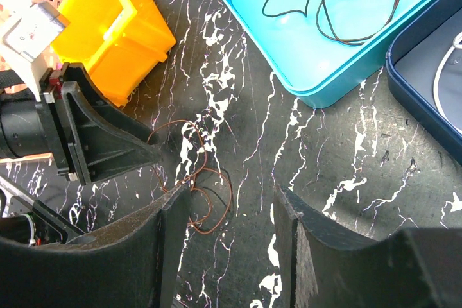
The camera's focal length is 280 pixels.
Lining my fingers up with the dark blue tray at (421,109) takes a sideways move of 12.7 cm right.
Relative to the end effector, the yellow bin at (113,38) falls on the left.
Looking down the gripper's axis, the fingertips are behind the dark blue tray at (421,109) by 5.9 cm.
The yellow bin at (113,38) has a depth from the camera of 29.6 cm.
